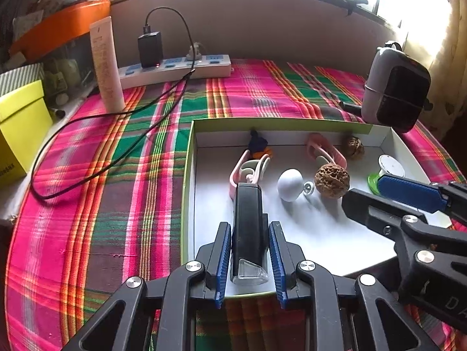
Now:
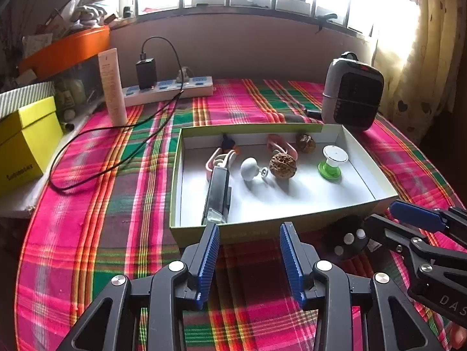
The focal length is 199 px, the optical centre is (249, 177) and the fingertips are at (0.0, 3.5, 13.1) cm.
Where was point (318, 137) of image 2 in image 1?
[364, 140]
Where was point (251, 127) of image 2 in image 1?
[287, 123]
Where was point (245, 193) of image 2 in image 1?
[283, 219]
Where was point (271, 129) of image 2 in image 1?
[312, 126]
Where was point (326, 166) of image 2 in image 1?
[377, 179]
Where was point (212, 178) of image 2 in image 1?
[238, 199]
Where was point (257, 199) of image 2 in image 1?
[299, 228]
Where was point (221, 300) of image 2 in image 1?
out of view
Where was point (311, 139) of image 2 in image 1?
[360, 143]
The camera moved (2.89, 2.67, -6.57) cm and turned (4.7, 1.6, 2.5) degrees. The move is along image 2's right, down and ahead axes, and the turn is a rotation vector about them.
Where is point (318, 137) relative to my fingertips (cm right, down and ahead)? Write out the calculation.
Same point in image 1: (364, 140)
Lens distortion: too large to triangulate
Estimated depth: about 28.7 cm
Right of the camera: about 10.5 cm
Down from the camera: about -6.1 cm
Offset = (right, down, depth) - fingertips = (10.5, -6.1, 28.7) - (0.0, 3.5, 13.1) = (10.5, -9.6, 15.6) cm
Between the fingers? no
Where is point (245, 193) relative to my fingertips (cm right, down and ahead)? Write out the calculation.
Same point in image 1: (283, 219)
Lens distortion: small
Without the rotation = (283, 219) rotated by (-4.7, -1.6, -2.5) degrees = (280, 235)
Parallax in y = 235 - 193 = 42 px
Pixels from centre = 235 - 177 = 58 px
Depth = (focal length * move down - pixels from centre * move ahead) / parallax = (199 * 2.67 - 58 * (-6.57)) / 42 = (531.33 - (-381.06)) / 42 = 912.39 / 42 = 21.7 cm
Right of the camera = (x - centre x) * depth / focal length = (245 - 249) * 21.7 / 199 = -0.4 cm
Down from the camera = (y - centre y) * depth / focal length = (193 - 177) * 21.7 / 199 = 1.7 cm
Offset = (right, down, depth) - fingertips = (-0.4, 1.7, 21.7) - (0.0, 3.5, 13.1) = (-0.4, -1.8, 8.6) cm
Between the fingers? no
